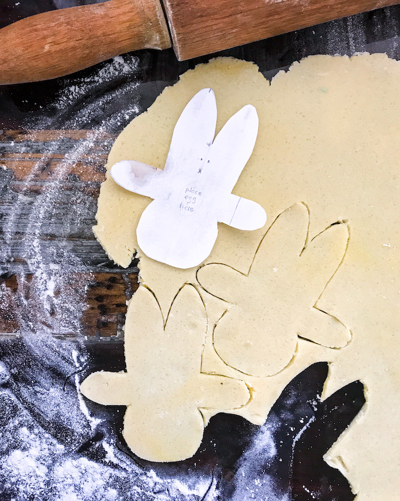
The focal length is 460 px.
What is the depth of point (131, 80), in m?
0.283
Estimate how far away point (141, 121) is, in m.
0.280
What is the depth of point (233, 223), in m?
0.270
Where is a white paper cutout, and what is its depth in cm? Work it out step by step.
Pixel: (194, 185)
Opposite edges: (160, 260), (247, 105)
Span in the image = sqrt((247 - 160)^2 + (260 - 105)^2) = 178 px
Real span ≈ 10.5 cm
Distance from the camera = focal length * real span / span in the image = 460 * 10.5 / 178 = 27.1 cm
